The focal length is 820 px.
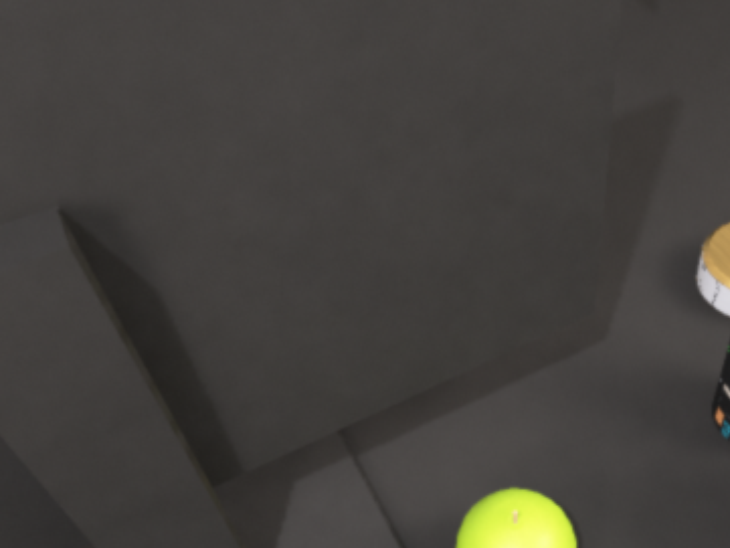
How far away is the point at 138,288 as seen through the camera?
1.131ft

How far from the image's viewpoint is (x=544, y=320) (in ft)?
1.55

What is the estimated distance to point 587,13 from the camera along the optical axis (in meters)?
0.35

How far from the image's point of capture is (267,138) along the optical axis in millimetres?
326

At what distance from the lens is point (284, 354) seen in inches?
15.81

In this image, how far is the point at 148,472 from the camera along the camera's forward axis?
0.37 meters

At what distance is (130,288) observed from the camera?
34.3cm
